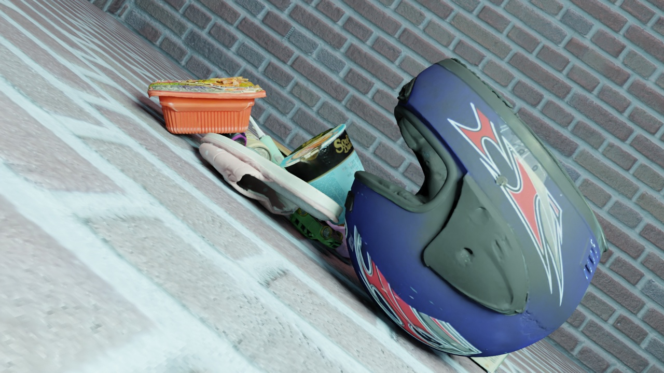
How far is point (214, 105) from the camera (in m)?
0.700
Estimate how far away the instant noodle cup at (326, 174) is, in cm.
69.3
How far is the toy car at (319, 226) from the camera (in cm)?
67.4
